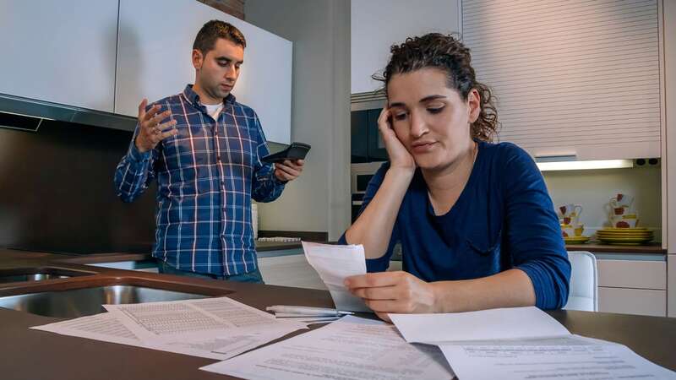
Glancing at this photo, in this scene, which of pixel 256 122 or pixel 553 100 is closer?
pixel 256 122

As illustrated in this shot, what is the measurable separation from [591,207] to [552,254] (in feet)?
7.20

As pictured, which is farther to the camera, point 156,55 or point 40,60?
point 156,55

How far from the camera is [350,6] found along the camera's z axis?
11.1ft

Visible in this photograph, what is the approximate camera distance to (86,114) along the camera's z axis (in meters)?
2.13

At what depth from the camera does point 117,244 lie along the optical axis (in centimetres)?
251

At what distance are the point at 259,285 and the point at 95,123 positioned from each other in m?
1.37

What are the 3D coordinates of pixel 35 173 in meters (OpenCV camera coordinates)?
(-1.31, -0.07, 2.31)

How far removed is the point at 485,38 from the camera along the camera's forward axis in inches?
116

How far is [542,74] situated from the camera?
109 inches

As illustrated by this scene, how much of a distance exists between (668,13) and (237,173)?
211 centimetres

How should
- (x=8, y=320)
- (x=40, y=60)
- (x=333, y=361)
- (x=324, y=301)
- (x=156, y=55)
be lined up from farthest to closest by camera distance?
(x=156, y=55) → (x=40, y=60) → (x=324, y=301) → (x=8, y=320) → (x=333, y=361)

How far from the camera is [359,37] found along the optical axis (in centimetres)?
320

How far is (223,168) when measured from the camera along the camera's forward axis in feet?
6.73

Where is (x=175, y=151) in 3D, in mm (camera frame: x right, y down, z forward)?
(-605, -143, 1979)

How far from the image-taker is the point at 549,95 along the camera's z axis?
108 inches

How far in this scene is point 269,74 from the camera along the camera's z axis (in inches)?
122

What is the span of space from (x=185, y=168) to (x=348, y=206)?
59.9 inches

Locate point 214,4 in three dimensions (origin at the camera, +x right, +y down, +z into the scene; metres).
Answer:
(-0.73, -1.09, 3.12)

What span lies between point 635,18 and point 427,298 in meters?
2.39

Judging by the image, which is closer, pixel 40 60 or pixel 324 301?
pixel 324 301

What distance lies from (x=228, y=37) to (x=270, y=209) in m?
1.56

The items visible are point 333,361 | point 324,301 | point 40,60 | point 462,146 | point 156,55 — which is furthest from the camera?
point 156,55
